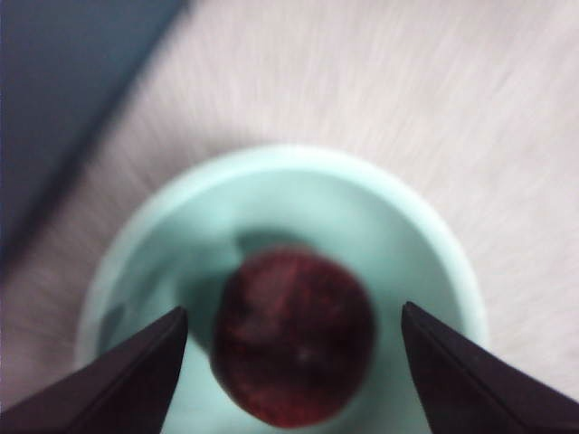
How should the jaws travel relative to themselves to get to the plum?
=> Looks like 0.2 cm to the left, 0.4 cm down and 0.3 cm back.
